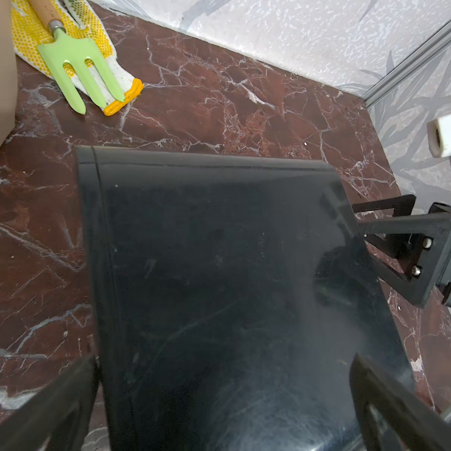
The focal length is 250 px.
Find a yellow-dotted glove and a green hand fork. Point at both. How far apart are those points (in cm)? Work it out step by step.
Yellow-dotted glove: at (82, 24), depth ≈ 34.7 cm
Green hand fork: at (70, 50), depth ≈ 31.6 cm
Gap in the image plane ≈ 5.4 cm
Depth gap = 34.7 - 31.6 = 3.1 cm
Straight-line distance = √(gap in the image plane² + depth gap²) = √(5.4² + 3.1²) = 6.2 cm
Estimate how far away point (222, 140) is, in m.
0.418
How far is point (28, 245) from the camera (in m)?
0.247
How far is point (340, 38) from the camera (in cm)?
58.7
